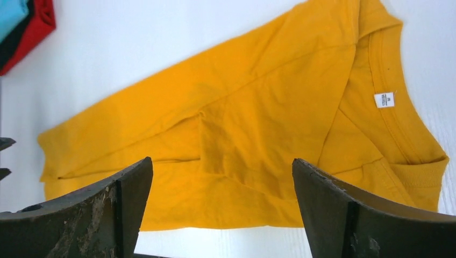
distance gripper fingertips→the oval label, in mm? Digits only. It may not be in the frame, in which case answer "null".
null
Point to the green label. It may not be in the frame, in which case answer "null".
null
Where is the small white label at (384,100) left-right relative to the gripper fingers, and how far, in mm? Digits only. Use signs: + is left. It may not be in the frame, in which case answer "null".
-157
